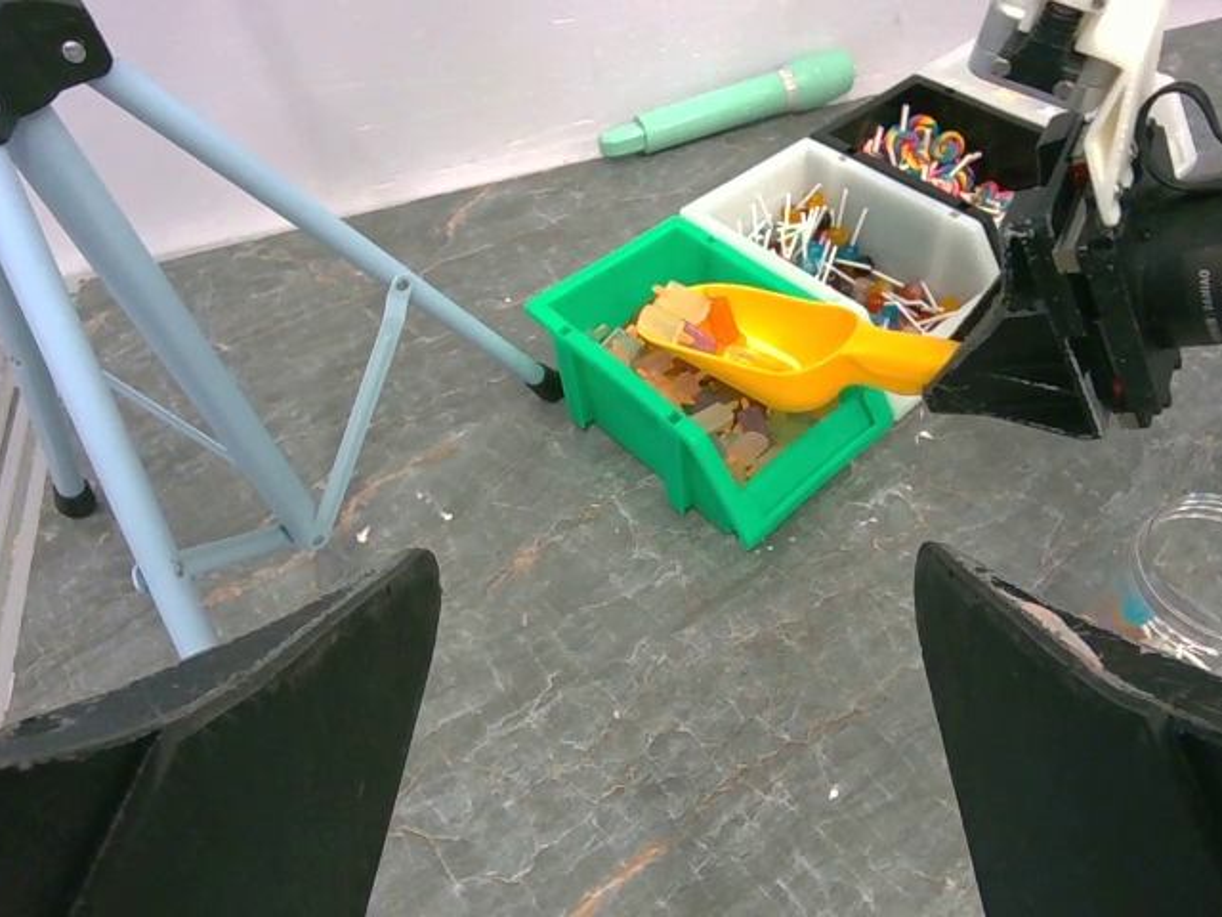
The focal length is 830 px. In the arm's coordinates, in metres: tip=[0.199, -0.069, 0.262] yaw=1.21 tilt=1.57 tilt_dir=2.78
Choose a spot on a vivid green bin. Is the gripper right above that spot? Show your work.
Vivid green bin: at (673, 253)
Where the gripper would land: (709, 892)
Offset right in the picture ≈ -0.013 m
Offset up in the picture ≈ 0.343 m
Picture right, in the arm's axes = (cos(yaw), sin(yaw)) = (cos(1.21), sin(1.21)) = (0.353, 0.936)
Picture up, in the arm's axes = (-sin(yaw), cos(yaw)) = (-0.936, 0.353)
Move = offset right × picture right + offset up × picture up = -0.013 × (0.353, 0.936) + 0.343 × (-0.936, 0.353) = (-0.326, 0.109) m
Target = tip + move = (0.199, -0.069) + (-0.326, 0.109) = (-0.127, 0.040) m
Length of the move = √((-0.326)² + 0.109²) = 0.344 m
Lined up (within 0.02 m)? 0.344 ≥ 0.02, so no
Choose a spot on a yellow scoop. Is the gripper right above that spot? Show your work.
Yellow scoop: at (814, 352)
Where the gripper would land: (709, 892)
Offset right in the picture ≈ 0.061 m
Offset up in the picture ≈ 0.227 m
Picture right, in the arm's axes = (cos(yaw), sin(yaw)) = (cos(1.21), sin(1.21)) = (0.353, 0.936)
Picture up, in the arm's axes = (-sin(yaw), cos(yaw)) = (-0.936, 0.353)
Move = offset right × picture right + offset up × picture up = 0.061 × (0.353, 0.936) + 0.227 × (-0.936, 0.353) = (-0.191, 0.137) m
Target = tip + move = (0.199, -0.069) + (-0.191, 0.137) = (0.008, 0.068) m
Length of the move = √((-0.191)² + 0.137²) = 0.235 m
Lined up (within 0.02 m)? 0.235 ≥ 0.02, so no
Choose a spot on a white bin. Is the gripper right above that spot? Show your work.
White bin: at (925, 243)
Where the gripper would land: (709, 892)
Offset right in the picture ≈ 0.147 m
Offset up in the picture ≈ 0.360 m
Picture right, in the arm's axes = (cos(yaw), sin(yaw)) = (cos(1.21), sin(1.21)) = (0.353, 0.936)
Picture up, in the arm's axes = (-sin(yaw), cos(yaw)) = (-0.936, 0.353)
Move = offset right × picture right + offset up × picture up = 0.147 × (0.353, 0.936) + 0.360 × (-0.936, 0.353) = (-0.285, 0.265) m
Target = tip + move = (0.199, -0.069) + (-0.285, 0.265) = (-0.086, 0.196) m
Length of the move = √((-0.285)² + 0.265²) = 0.389 m
Lined up (within 0.02 m)? 0.389 ≥ 0.02, so no
